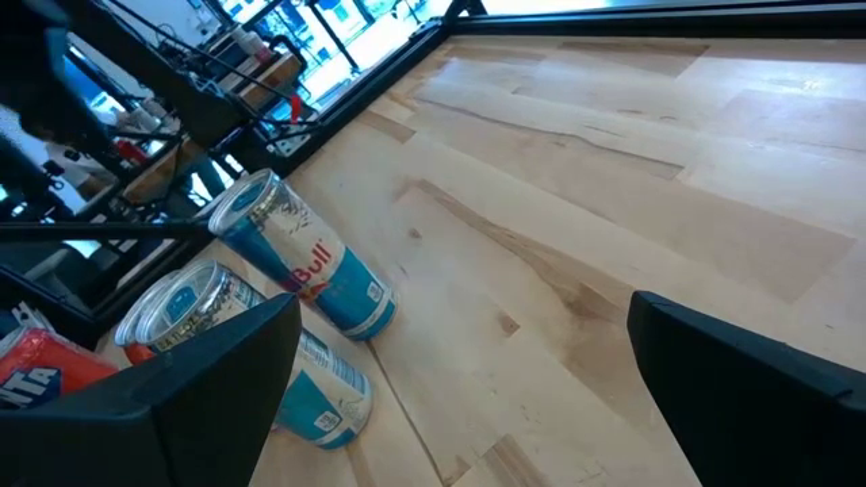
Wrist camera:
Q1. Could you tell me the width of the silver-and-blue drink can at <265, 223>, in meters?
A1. 0.05

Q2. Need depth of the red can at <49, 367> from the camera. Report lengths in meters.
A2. 0.37

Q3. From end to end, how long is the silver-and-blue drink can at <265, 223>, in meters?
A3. 0.14

